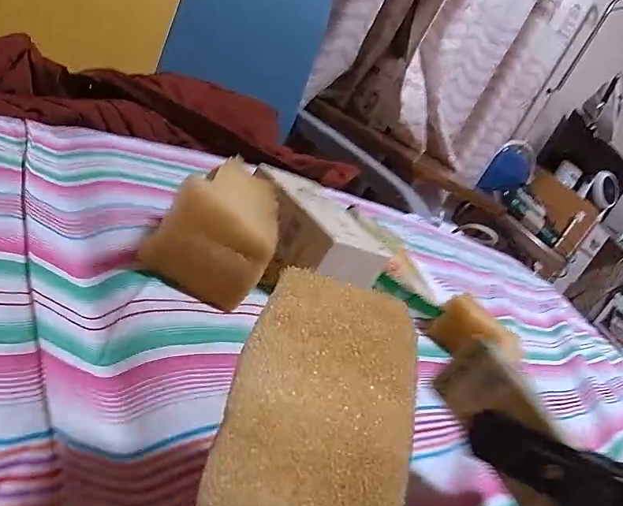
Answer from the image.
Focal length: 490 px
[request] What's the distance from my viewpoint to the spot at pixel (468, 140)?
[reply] 68.6 inches
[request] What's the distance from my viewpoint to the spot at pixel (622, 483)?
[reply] 3.9 inches
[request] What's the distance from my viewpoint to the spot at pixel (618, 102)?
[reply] 69.4 inches
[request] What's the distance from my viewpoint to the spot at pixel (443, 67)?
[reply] 55.3 inches
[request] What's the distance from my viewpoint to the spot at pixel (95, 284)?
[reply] 8.5 inches
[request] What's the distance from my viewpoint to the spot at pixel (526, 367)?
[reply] 15.9 inches
